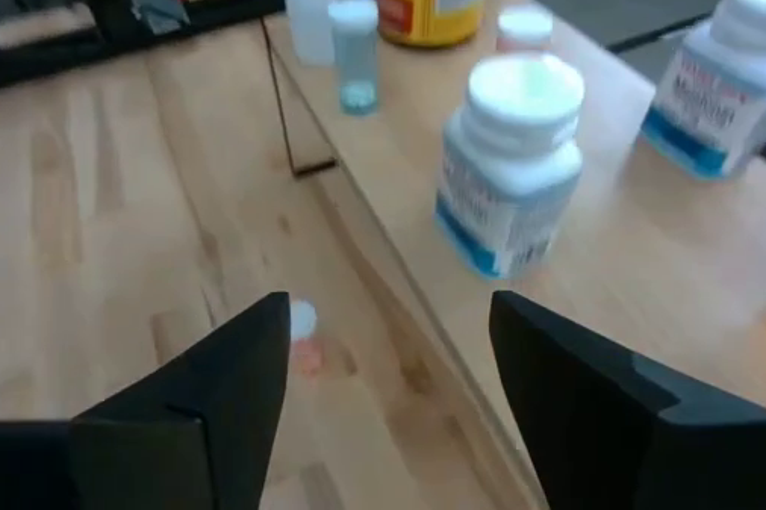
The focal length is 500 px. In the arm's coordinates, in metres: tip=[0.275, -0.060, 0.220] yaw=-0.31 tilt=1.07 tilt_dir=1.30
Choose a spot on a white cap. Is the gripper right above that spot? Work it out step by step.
White cap: pixel (353, 9)
Spot straight below the gripper: below the picture
Error right in the picture: about -0.013 m
Error up in the picture: about 0.195 m
Picture right, in the arm's axes = (cos(yaw), sin(yaw)) = (cos(-0.31), sin(-0.31)) = (0.952, -0.305)
Picture up, in the arm's axes = (-sin(yaw), cos(yaw)) = (0.305, 0.952)
Move = error right * picture right + error up * picture up = -0.013 * (0.952, -0.305) + 0.195 * (0.305, 0.952) = (0.047, 0.190) m
Target = tip + move = (0.275, -0.060) + (0.047, 0.190) = (0.322, 0.130) m
Distance to move = sqrt(0.047^2 + 0.190^2) = 0.196 m
Lined up (within 0.02 m)? 0.196 >= 0.02, so no
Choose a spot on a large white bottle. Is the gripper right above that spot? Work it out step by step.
Large white bottle: pixel (306, 2)
Spot straight below the gripper: below the picture
Error right in the picture: about -0.044 m
Error up in the picture: about 0.248 m
Picture right, in the arm's axes = (cos(yaw), sin(yaw)) = (cos(-0.31), sin(-0.31)) = (0.952, -0.305)
Picture up, in the arm's axes = (-sin(yaw), cos(yaw)) = (0.305, 0.952)
Move = error right * picture right + error up * picture up = -0.044 * (0.952, -0.305) + 0.248 * (0.305, 0.952) = (0.034, 0.250) m
Target = tip + move = (0.275, -0.060) + (0.034, 0.250) = (0.309, 0.190) m
Distance to move = sqrt(0.034^2 + 0.250^2) = 0.252 m
Lined up (within 0.02 m)? 0.252 >= 0.02, so no
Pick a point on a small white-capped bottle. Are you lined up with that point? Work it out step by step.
Small white-capped bottle: pixel (512, 153)
Spot straight below the gripper: below the picture
Error right in the picture: about 0.042 m
Error up in the picture: about 0.073 m
Picture right, in the arm's axes = (cos(yaw), sin(yaw)) = (cos(-0.31), sin(-0.31)) = (0.952, -0.305)
Picture up, in the arm's axes = (-sin(yaw), cos(yaw)) = (0.305, 0.952)
Move = error right * picture right + error up * picture up = 0.042 * (0.952, -0.305) + 0.073 * (0.305, 0.952) = (0.062, 0.057) m
Target = tip + move = (0.275, -0.060) + (0.062, 0.057) = (0.337, -0.003) m
Distance to move = sqrt(0.062^2 + 0.057^2) = 0.084 m
Lined up (within 0.02 m)? 0.084 >= 0.02, so no
